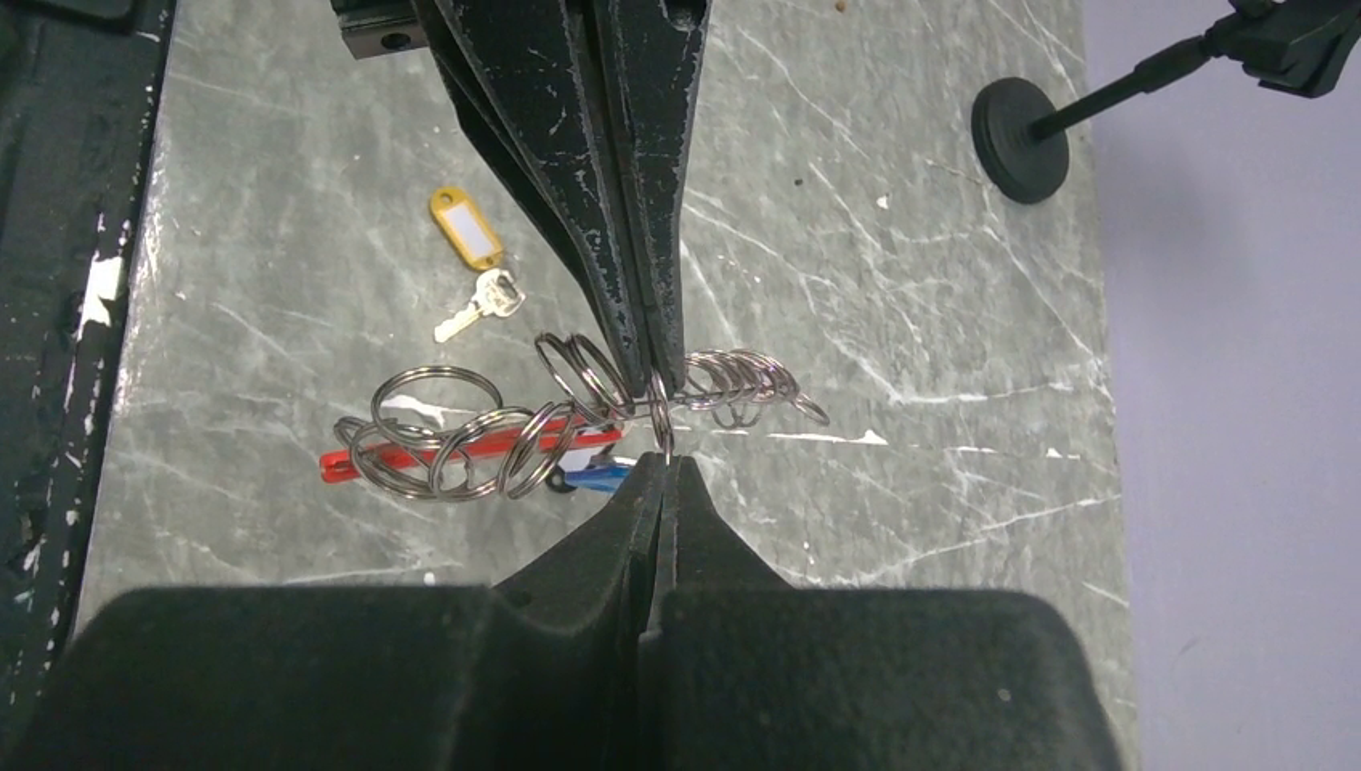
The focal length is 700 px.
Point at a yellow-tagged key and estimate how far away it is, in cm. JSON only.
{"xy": [461, 220], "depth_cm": 36.7}
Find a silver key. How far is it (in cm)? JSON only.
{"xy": [498, 297], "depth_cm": 37.3}
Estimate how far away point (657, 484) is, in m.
0.12
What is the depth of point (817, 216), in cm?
48.8
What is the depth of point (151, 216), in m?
0.31
